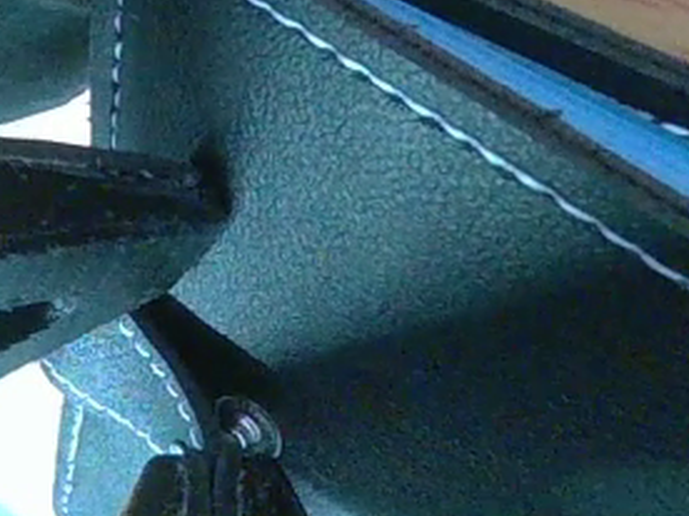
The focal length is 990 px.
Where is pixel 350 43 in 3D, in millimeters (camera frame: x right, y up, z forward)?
(0, 15, 67)

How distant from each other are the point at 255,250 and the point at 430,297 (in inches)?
0.66

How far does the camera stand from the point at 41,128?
11.6 centimetres

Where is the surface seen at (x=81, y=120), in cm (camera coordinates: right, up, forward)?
(-3.1, 1.6, 11.3)

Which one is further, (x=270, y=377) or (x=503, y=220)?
(x=270, y=377)

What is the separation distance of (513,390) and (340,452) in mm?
24

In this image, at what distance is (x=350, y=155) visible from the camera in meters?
0.073

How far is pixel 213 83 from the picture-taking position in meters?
0.077

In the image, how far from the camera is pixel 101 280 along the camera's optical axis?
0.259 ft

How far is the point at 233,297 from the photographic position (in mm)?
91

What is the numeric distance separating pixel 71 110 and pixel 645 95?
0.222 ft

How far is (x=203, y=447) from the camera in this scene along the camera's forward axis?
9.8 cm

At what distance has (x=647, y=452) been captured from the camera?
0.073 meters

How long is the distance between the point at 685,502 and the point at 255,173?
0.039m

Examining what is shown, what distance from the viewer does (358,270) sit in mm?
79

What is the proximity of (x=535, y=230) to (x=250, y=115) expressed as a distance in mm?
24

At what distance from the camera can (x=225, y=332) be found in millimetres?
94

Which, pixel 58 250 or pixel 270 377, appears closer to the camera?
pixel 58 250

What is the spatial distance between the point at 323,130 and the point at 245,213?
14 mm

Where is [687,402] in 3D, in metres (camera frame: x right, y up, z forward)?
(0.022, -0.009, 0.069)
